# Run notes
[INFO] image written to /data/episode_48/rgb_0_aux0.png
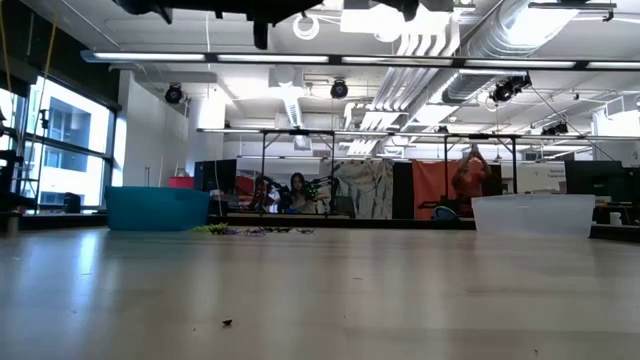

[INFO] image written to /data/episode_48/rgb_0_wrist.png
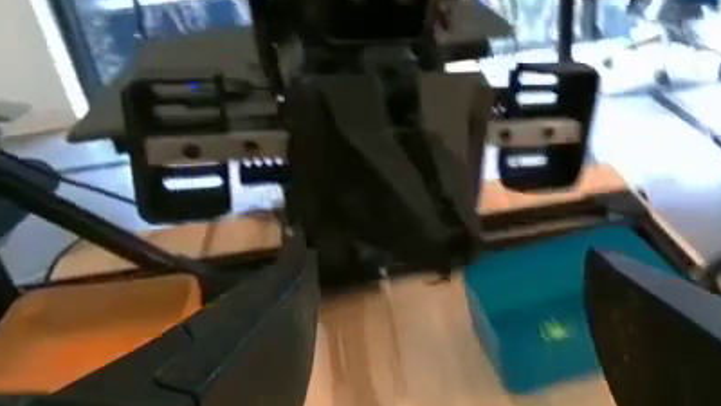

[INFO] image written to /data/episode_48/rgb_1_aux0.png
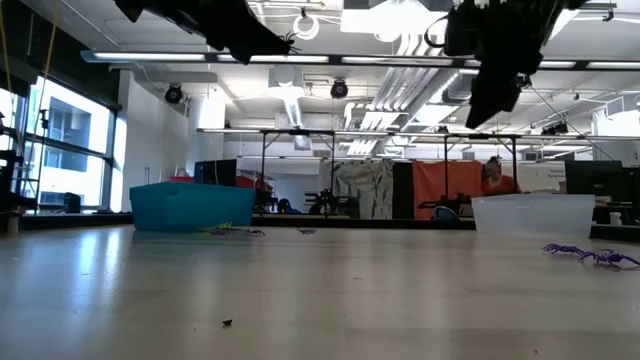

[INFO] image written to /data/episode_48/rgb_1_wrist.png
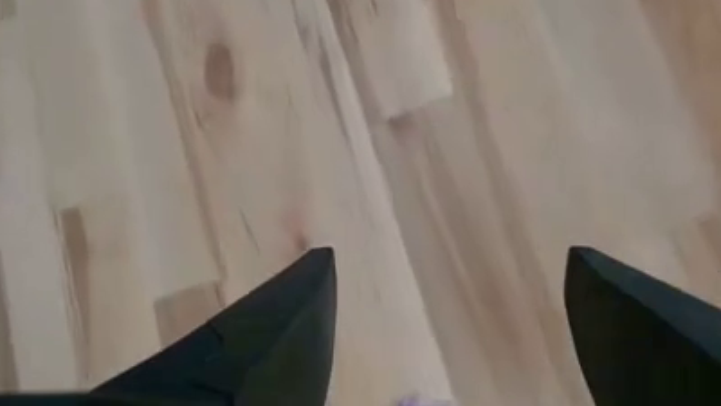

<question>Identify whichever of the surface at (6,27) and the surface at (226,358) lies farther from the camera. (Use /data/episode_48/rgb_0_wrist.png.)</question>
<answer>surface at (6,27)</answer>
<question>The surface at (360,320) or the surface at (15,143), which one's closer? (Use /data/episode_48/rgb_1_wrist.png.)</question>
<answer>surface at (360,320)</answer>
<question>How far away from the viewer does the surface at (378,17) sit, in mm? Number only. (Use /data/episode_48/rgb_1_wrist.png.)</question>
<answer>276</answer>
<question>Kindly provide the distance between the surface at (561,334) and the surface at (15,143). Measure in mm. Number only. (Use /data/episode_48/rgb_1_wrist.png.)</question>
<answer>308</answer>
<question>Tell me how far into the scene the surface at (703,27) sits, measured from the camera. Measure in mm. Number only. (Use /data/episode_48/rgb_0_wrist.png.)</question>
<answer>3145</answer>
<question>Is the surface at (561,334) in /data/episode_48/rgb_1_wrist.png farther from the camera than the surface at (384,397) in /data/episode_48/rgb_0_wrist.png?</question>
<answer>nope</answer>
